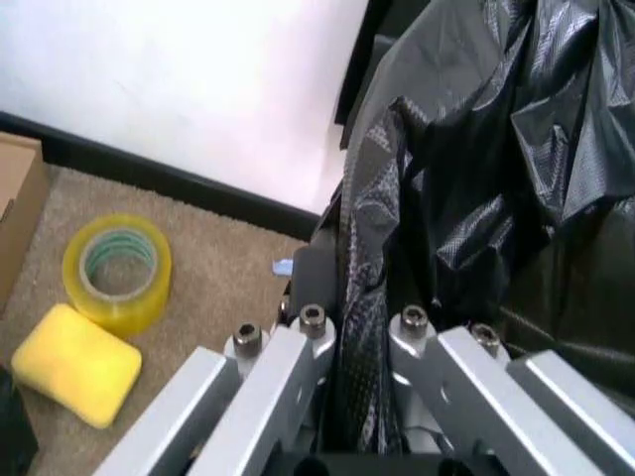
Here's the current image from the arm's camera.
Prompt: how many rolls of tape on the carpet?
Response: There is one roll of tape on the carpet.

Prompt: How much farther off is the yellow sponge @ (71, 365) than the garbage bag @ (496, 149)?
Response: 9 inches

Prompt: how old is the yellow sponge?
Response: Can't tell the sponge's age from a photo.

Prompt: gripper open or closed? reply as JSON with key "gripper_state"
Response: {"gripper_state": "partly open, with black plastic between the jaws"}

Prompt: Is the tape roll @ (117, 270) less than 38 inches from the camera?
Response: yep

